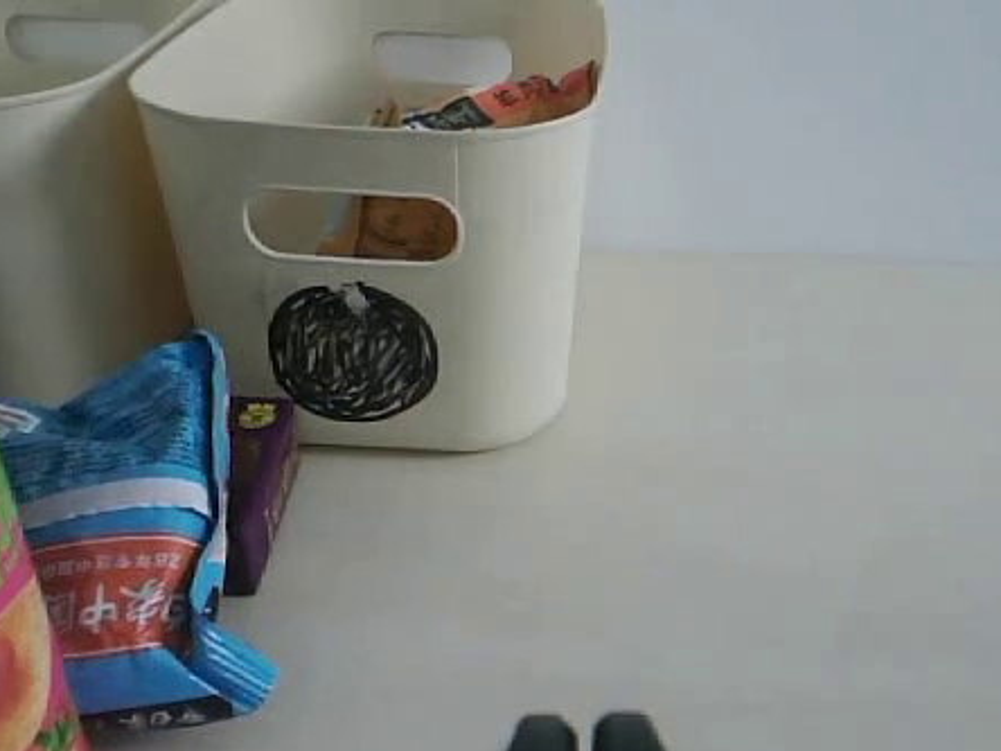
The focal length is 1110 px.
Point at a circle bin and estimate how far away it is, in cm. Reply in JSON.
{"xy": [255, 100], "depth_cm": 53.8}
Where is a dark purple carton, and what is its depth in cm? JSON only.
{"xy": [260, 422], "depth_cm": 43.3}
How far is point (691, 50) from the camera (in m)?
0.594
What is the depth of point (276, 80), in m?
0.560
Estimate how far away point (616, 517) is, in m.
0.442
